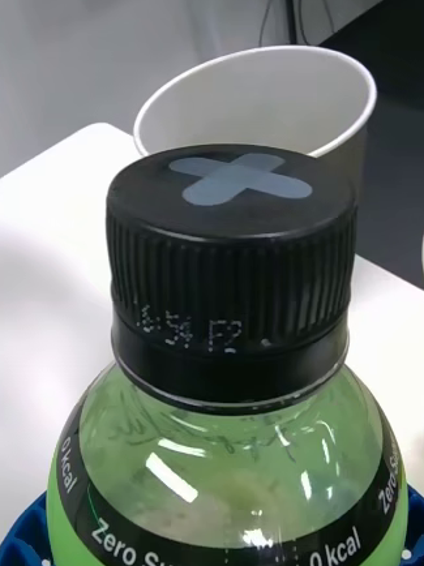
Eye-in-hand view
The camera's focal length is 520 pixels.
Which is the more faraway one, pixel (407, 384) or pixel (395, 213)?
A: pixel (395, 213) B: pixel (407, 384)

A

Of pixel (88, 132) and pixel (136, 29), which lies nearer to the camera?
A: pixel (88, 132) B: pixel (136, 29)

A

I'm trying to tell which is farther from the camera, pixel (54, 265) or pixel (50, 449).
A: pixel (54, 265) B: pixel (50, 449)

A

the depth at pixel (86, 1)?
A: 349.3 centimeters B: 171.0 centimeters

B

